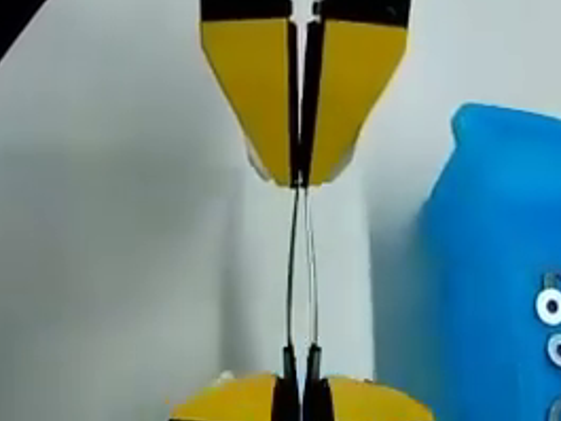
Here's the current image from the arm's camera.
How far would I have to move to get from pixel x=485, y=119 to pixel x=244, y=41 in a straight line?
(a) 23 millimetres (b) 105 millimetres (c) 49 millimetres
(b)
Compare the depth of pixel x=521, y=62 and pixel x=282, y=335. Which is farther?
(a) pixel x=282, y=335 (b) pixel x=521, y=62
(b)
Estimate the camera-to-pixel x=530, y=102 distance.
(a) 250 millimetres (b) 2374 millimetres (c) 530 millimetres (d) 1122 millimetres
(a)
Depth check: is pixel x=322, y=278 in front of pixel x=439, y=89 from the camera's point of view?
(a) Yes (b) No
(a)
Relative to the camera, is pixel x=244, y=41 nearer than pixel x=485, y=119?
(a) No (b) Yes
(b)
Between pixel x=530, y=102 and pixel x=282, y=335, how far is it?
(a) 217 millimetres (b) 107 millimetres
(a)
